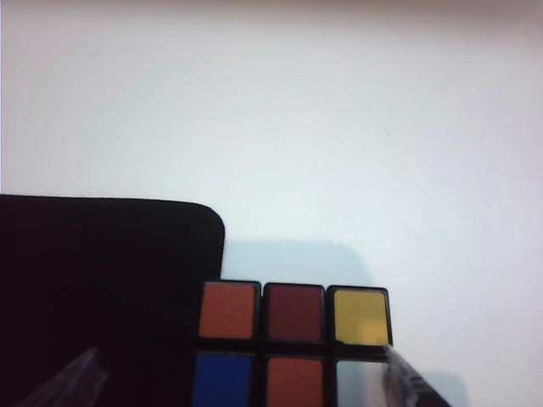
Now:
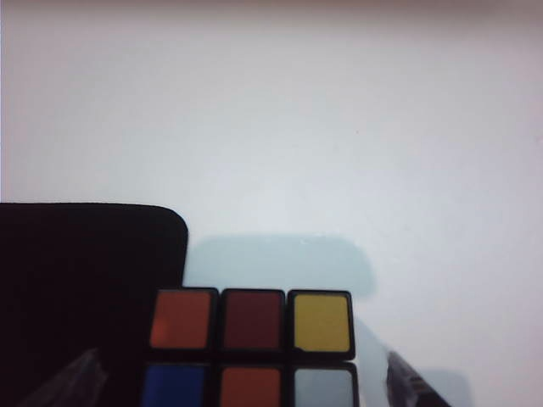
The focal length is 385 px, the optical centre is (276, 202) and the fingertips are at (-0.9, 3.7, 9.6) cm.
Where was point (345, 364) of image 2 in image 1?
[384, 357]
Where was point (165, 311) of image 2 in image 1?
[212, 302]
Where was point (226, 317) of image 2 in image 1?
[270, 310]
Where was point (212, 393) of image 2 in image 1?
[259, 382]
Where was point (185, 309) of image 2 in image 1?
[231, 300]
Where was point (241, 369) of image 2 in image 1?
[285, 360]
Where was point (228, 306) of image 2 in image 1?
[271, 299]
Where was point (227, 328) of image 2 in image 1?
[271, 320]
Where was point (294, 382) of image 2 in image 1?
[336, 374]
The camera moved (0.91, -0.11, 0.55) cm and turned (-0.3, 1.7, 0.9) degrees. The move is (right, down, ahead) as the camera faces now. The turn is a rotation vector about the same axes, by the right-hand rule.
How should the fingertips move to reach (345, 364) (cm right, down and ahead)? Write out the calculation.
In image 1: (384, 357)
Lens distortion: small
Corrected for the turn = (384, 357) rotated by (0.3, -1.7, -0.9) degrees = (374, 352)
Parallax in x = 374 − 345 = 29 px
Pixels from centre = 374 − 276 = 98 px
Depth = (focal length × move right − pixels from centre × move ahead) ÷ parallax = (385 × 0.91 − 98 × 0.55) ÷ 29 = (350.35 − 53.9) ÷ 29 = 296.45 ÷ 29 = 10.2 cm
Right of the camera = (x − centre x) × depth ÷ focal length = (345 − 276) × 10.2 ÷ 385 = 1.8 cm
Down from the camera = (y − centre y) × depth ÷ focal length = (364 − 202) × 10.2 ÷ 385 = 4.3 cm
From the fingertips = (right, down, depth) − fingertips = (1.8, 4.3, 10.2) − (-0.9, 3.7, 9.6) = (2.7, 0.6, 0.6) cm
Would closing now pinch that exact spot? maybe
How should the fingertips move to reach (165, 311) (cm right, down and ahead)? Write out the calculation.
In image 1: (212, 302)
Lens distortion: small
Corrected for the turn = (212, 302) rotated by (0.3, -1.7, -0.9) degrees = (202, 301)
Parallax in x = 202 − 165 = 37 px
Pixels from centre = 202 − 276 = -74 px
Depth = (focal length × move right − pixels from centre × move ahead) ÷ parallax = (385 × 0.91 − (-74) × 0.55) ÷ 37 = (350.35 − (-40.7)) ÷ 37 = 391.05 ÷ 37 = 10.6 cm
Right of the camera = (x − centre x) × depth ÷ focal length = (165 − 276) × 10.6 ÷ 385 = -3.1 cm
Down from the camera = (y − centre y) × depth ÷ focal length = (311 − 202) × 10.6 ÷ 385 = 3.0 cm
From the fingertips = (right, down, depth) − fingertips = (-3.1, 3.0, 10.6) − (-0.9, 3.7, 9.6) = (-2.2, -0.7, 1.0) cm
Would closing now pinch that exact spot? maybe
